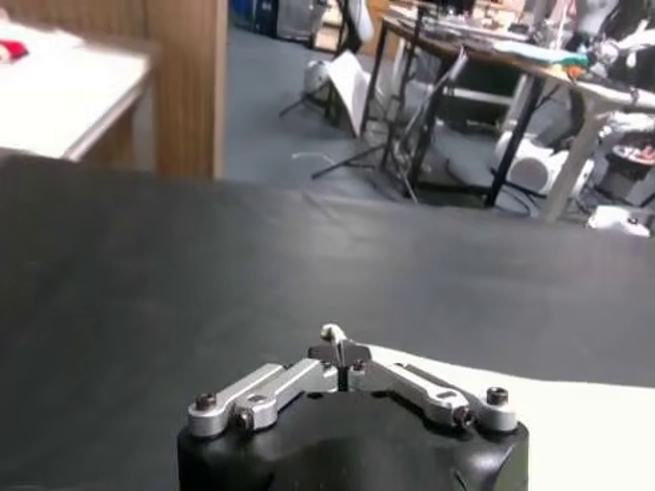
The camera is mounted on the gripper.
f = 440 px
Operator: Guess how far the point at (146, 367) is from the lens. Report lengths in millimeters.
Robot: Around 224 millimeters.
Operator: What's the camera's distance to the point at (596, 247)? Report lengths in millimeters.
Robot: Depth: 431 millimeters.
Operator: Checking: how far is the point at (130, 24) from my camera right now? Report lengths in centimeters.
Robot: 104.8 centimeters, roughly.
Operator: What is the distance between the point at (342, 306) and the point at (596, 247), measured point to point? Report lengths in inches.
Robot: My estimate is 11.5 inches.
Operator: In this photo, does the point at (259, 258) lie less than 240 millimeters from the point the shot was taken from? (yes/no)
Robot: No.
